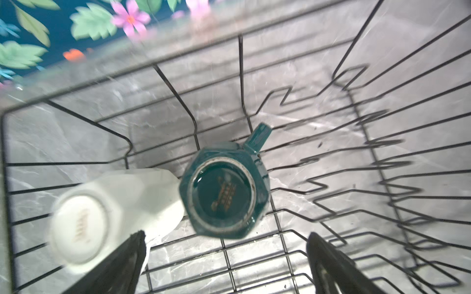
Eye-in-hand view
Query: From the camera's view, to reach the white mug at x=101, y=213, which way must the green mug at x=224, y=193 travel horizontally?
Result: left
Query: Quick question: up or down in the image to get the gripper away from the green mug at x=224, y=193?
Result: down
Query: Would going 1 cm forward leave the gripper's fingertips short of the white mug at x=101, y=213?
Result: yep
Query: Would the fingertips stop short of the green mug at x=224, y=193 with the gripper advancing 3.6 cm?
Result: nope
